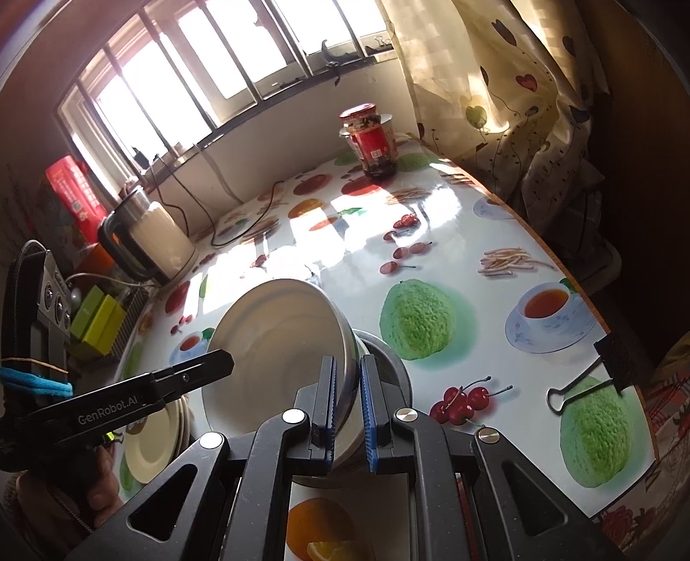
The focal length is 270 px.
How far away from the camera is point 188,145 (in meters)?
0.567

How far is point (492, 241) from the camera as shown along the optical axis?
0.854 feet

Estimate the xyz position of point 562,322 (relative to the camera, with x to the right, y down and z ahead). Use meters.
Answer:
(0.187, 0.033, 0.172)

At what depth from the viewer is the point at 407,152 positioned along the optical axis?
1.651 ft

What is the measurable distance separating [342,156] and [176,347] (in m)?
0.563

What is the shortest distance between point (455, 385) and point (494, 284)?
10.6 centimetres

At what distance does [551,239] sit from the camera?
0.494 m

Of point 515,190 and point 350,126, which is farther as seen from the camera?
point 515,190

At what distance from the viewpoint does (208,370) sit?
0.466 feet

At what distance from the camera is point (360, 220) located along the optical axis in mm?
386

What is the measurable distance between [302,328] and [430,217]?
243 millimetres

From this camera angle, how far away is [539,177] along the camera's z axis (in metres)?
0.391

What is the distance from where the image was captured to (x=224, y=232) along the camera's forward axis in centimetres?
59.5

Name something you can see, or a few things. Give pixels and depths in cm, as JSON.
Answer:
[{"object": "cream kettle", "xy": [154, 234], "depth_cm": 46.9}]

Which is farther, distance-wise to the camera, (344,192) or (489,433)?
(344,192)

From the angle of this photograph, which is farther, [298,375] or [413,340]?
[413,340]

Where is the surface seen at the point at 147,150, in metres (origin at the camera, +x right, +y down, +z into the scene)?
(-0.575, -0.391, 0.553)

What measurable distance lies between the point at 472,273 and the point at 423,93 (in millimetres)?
451
